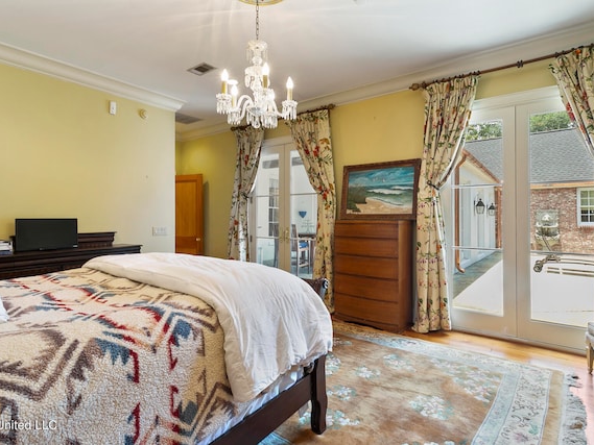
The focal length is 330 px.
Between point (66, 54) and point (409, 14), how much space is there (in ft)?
9.98

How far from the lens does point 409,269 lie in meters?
3.47

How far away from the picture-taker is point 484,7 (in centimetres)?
238

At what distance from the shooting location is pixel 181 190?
5.45 m

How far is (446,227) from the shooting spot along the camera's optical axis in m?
3.44

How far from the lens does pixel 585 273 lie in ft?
9.14

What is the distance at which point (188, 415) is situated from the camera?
1074mm

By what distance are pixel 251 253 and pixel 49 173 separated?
2.68 meters

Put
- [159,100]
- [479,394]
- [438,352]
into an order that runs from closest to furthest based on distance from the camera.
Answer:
[479,394]
[438,352]
[159,100]

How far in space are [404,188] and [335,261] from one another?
1.10 meters

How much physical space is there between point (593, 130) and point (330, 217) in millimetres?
2489

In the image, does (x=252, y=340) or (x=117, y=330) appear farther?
(x=252, y=340)

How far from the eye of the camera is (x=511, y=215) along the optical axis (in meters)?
3.06

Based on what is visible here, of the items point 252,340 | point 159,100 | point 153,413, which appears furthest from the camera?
point 159,100

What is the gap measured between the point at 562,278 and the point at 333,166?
2.54 metres

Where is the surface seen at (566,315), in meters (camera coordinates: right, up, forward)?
(2.35, -0.81, 2.86)

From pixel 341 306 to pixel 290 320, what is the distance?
2.27 meters

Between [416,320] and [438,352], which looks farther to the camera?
[416,320]

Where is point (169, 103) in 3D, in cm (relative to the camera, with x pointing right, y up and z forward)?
(-163, 152, 421)

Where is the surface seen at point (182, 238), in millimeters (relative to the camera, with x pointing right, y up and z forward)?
(-1903, -258, 5467)

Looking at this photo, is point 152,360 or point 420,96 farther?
point 420,96

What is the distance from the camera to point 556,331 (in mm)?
2864

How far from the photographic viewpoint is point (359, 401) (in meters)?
2.06
